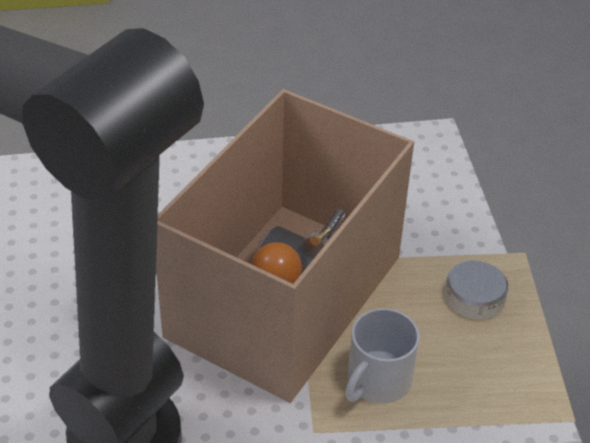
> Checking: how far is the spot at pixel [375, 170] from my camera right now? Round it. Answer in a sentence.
In this image, the depth of the spot at pixel [375, 170] is roughly 149 cm.
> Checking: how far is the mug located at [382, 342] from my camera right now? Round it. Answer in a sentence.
In this image, the depth of the mug located at [382, 342] is roughly 144 cm.
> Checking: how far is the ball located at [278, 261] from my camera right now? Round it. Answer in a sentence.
In this image, the depth of the ball located at [278, 261] is roughly 141 cm.
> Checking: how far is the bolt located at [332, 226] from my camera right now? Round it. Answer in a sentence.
In this image, the depth of the bolt located at [332, 226] is roughly 148 cm.
